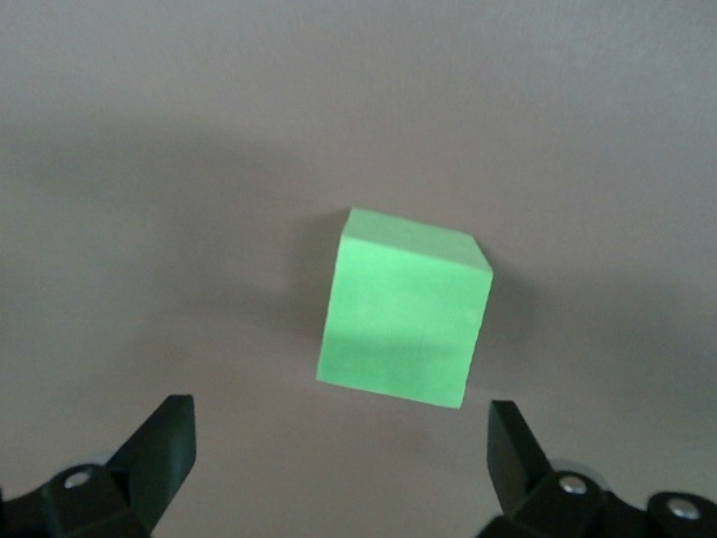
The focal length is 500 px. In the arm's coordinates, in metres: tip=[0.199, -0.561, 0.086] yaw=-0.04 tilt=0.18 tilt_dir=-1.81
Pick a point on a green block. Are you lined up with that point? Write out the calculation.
Green block: pixel (412, 281)
Spot straight below the gripper: (349, 381)
Offset right in the picture: about 0.023 m
Offset up in the picture: about 0.040 m
Picture right, in the arm's axes = (cos(yaw), sin(yaw)) = (cos(-0.04), sin(-0.04)) = (0.999, -0.040)
Picture up, in the arm's axes = (-sin(yaw), cos(yaw)) = (0.040, 0.999)
Move = offset right * picture right + offset up * picture up = 0.023 * (0.999, -0.040) + 0.040 * (0.040, 0.999) = (0.025, 0.039) m
New position = tip + move = (0.199, -0.561) + (0.025, 0.039) = (0.224, -0.522) m
Distance to move = sqrt(0.025^2 + 0.039^2) = 0.046 m
Lined up (within 0.02 m)? 0.046 >= 0.02, so no
